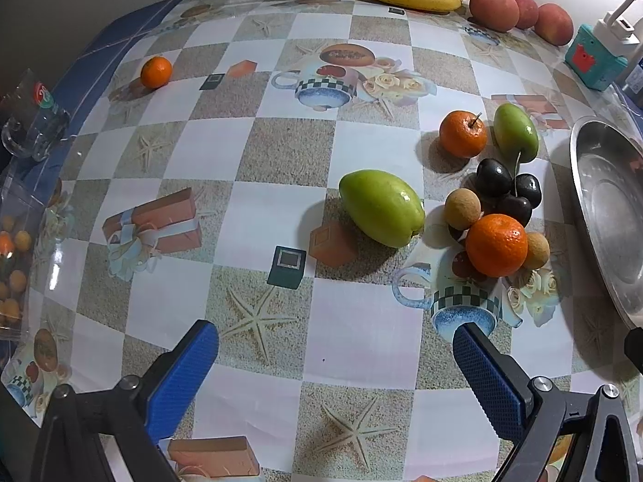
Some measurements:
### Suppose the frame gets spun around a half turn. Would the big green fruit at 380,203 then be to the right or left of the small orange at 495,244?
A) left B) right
B) right

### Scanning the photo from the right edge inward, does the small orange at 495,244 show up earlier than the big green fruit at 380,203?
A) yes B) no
A) yes

